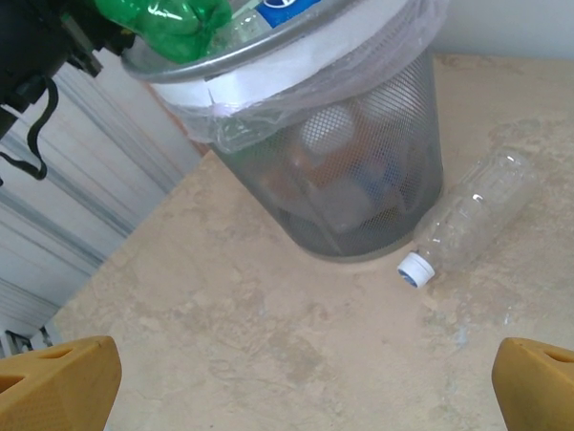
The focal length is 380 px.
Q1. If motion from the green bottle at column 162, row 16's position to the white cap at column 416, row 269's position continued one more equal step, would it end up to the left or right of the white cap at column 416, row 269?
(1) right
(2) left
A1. (1) right

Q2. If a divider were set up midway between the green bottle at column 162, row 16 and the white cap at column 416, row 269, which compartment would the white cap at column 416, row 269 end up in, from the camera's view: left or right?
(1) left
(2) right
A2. (2) right

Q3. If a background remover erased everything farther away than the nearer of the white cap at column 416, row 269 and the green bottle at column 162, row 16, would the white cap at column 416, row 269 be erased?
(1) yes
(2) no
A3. (1) yes

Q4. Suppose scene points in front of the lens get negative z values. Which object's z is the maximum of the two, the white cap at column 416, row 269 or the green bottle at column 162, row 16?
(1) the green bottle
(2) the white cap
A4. (1) the green bottle

